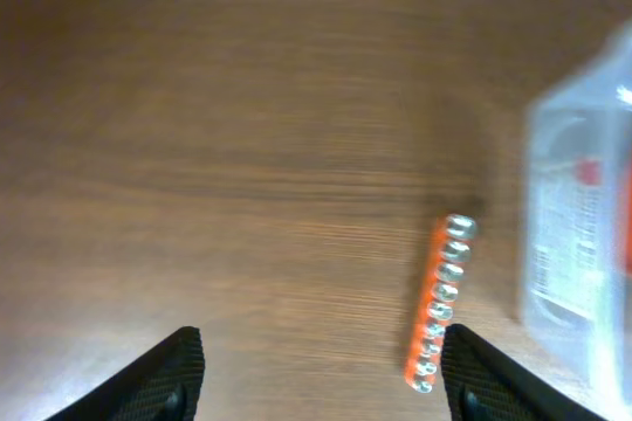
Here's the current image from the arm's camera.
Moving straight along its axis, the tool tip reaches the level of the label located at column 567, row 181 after 0.16m.
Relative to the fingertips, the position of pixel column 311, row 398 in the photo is lower.
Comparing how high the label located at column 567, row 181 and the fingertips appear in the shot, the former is higher.
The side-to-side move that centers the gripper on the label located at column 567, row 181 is 0.16m right.
